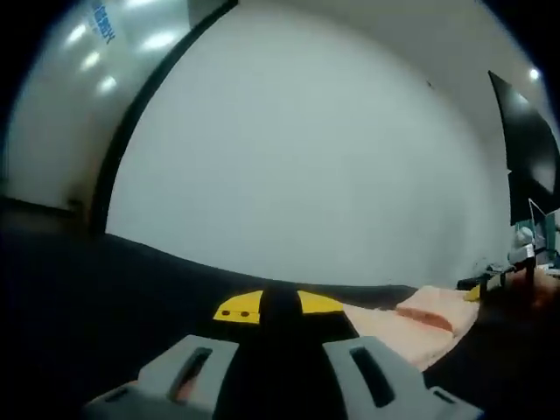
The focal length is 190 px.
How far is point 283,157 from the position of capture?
60.6 cm

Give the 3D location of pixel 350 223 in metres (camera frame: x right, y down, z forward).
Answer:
(0.240, 0.043, 0.641)

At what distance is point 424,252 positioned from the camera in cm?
72.5

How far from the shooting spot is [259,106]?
603 mm

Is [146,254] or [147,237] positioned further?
[147,237]

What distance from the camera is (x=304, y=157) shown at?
0.624m

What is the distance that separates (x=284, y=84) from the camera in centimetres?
63.7

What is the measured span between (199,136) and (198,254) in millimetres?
383

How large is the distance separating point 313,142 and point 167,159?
0.517 metres

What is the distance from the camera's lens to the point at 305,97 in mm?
652

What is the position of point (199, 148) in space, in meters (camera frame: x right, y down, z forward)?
(-0.277, -0.208, 0.540)

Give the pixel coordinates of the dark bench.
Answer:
(80,289)

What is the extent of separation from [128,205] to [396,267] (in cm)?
107.7

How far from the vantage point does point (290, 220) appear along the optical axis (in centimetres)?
59.3

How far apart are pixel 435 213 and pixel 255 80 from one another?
1095 millimetres

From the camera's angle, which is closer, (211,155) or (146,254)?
(146,254)

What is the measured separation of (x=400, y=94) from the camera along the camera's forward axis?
2.645 ft

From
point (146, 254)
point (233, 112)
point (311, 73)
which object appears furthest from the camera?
point (311, 73)
